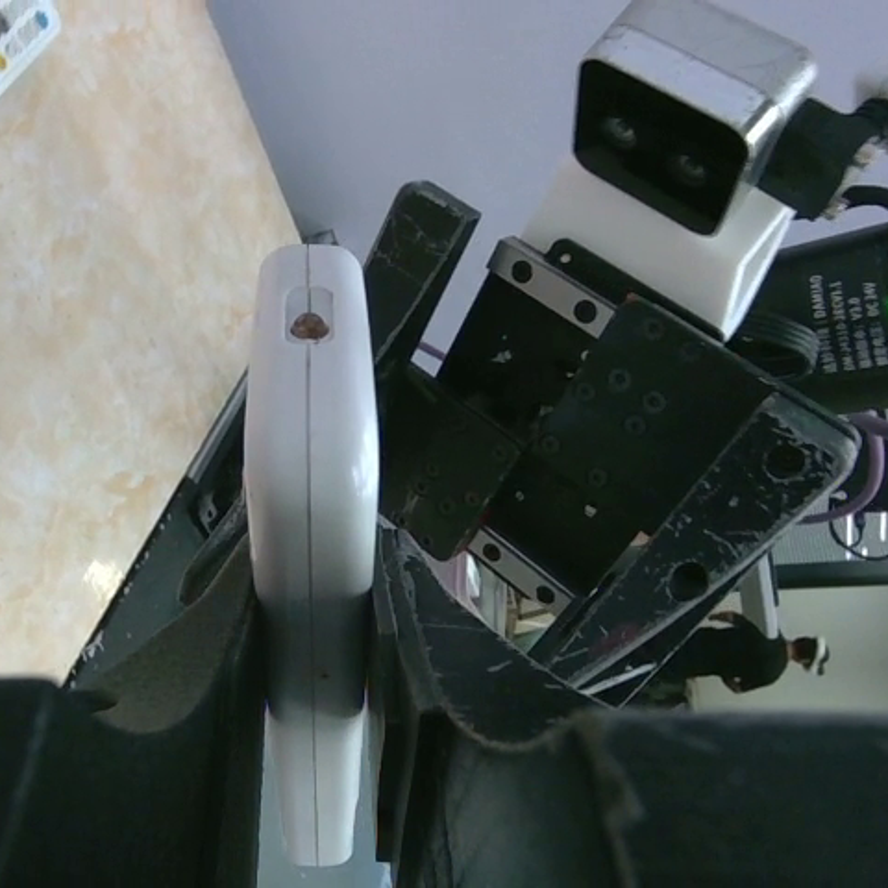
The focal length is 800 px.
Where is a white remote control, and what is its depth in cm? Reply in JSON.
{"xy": [313, 454], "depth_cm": 10.0}
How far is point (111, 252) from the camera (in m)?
0.522
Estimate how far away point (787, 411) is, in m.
0.177
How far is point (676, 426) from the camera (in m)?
0.197
